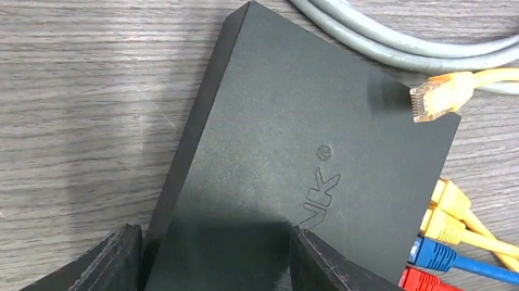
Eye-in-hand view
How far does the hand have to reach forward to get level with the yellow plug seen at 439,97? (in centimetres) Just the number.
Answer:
3.6
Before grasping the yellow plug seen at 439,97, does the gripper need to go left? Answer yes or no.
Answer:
No.
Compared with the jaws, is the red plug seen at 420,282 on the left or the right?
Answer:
right
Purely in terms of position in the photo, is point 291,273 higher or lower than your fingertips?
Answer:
Lower.
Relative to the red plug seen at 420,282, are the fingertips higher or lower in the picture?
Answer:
Higher.
